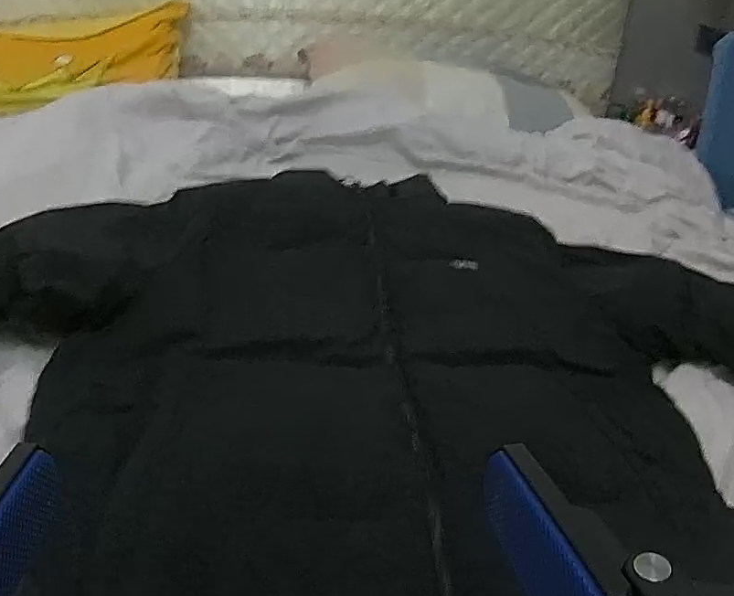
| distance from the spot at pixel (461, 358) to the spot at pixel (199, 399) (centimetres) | 22.5 |
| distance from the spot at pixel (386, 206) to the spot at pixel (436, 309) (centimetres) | 18.9 |
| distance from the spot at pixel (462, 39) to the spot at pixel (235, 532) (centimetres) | 130.2 |
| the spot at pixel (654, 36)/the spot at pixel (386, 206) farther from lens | spot at pixel (654, 36) |
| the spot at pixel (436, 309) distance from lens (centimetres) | 54.0 |
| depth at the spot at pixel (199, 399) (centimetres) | 40.6 |
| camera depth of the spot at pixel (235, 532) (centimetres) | 31.6 |
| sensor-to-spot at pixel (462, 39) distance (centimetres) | 130.1 |
